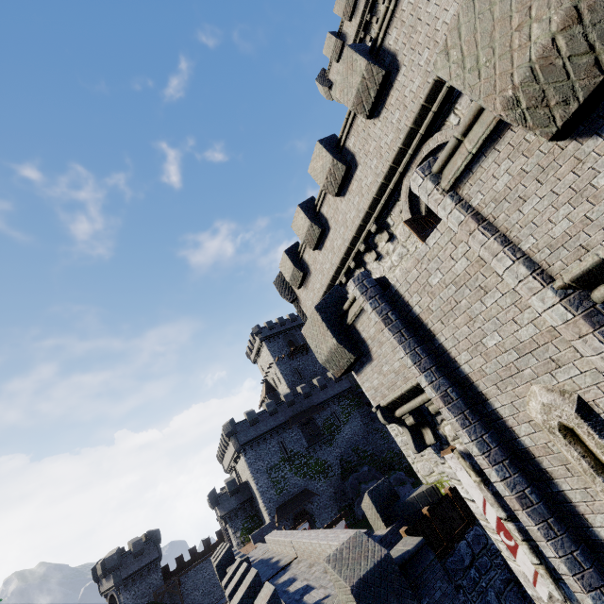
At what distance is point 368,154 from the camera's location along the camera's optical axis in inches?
411

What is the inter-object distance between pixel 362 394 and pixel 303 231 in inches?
1578

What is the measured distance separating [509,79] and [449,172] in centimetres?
145

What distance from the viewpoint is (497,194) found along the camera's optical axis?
14.2 ft

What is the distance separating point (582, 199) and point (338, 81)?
9120 mm

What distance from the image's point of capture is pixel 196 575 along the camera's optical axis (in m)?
42.6

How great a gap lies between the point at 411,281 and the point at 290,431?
41224 millimetres

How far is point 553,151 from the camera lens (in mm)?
3711

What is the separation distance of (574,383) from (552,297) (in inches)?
61.9

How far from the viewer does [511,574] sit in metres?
9.52

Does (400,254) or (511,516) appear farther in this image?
(400,254)

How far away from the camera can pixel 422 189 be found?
515 centimetres

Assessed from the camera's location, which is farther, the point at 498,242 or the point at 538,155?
the point at 498,242

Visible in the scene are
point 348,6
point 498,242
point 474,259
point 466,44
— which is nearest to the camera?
point 466,44

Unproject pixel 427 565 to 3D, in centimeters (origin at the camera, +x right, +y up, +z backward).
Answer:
(341, -714, -817)

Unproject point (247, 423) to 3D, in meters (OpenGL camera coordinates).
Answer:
(-7.50, -16.77, -41.75)

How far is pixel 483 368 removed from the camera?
5.68 metres

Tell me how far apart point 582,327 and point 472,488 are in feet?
14.5

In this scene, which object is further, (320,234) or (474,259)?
(320,234)

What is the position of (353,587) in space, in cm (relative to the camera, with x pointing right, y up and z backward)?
(122, -676, -716)

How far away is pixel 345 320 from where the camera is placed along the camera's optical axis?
8.14 m

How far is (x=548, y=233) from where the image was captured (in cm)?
395

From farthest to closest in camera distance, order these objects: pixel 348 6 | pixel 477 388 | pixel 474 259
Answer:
pixel 348 6 > pixel 477 388 > pixel 474 259
